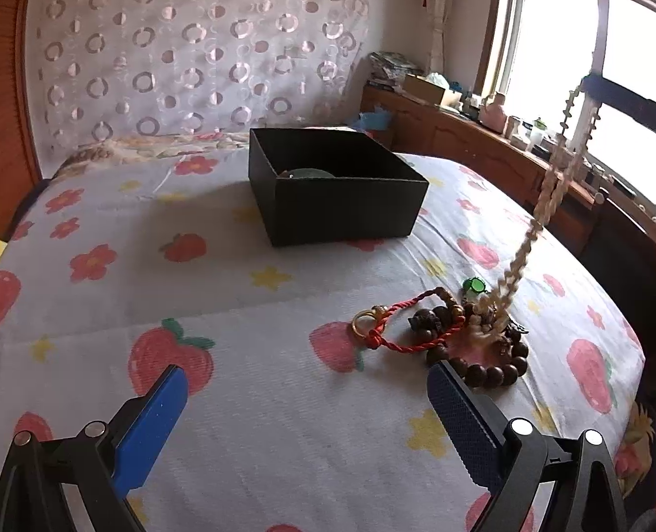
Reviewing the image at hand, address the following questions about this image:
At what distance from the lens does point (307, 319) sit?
0.176m

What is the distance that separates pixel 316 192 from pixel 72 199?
11.12 inches

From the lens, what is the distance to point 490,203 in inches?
15.20

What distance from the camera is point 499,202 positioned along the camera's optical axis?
1.312 ft

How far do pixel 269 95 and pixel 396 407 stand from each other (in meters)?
2.157

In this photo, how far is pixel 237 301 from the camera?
0.177m

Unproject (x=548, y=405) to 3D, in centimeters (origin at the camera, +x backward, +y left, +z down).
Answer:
(-14.7, -15.4, 9.2)

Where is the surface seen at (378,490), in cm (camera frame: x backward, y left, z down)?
(-10.5, -2.5, 10.0)

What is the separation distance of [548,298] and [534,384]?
4.77 inches

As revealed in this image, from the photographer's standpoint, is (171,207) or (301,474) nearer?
(301,474)

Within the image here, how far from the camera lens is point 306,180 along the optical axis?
191 millimetres

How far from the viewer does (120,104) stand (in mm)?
1379

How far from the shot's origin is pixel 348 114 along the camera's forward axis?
7.051ft

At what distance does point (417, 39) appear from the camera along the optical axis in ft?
5.804

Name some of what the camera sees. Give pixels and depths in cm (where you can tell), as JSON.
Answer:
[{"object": "pearl necklace", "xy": [546, 194]}, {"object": "black box", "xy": [333, 189], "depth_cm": 20.4}]

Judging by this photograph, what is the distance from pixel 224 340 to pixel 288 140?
0.216m

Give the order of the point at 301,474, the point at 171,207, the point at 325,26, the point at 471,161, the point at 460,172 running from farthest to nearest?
the point at 325,26, the point at 471,161, the point at 460,172, the point at 171,207, the point at 301,474

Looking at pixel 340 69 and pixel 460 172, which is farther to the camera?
pixel 340 69
